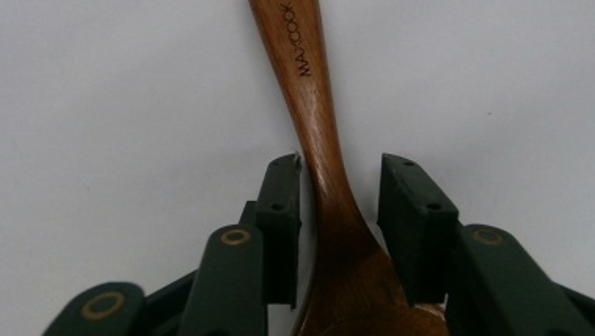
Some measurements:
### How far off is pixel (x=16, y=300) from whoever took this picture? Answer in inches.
8.0 in.

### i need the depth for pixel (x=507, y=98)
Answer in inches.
4.9 in.

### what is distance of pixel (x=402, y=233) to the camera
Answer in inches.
3.4 in.

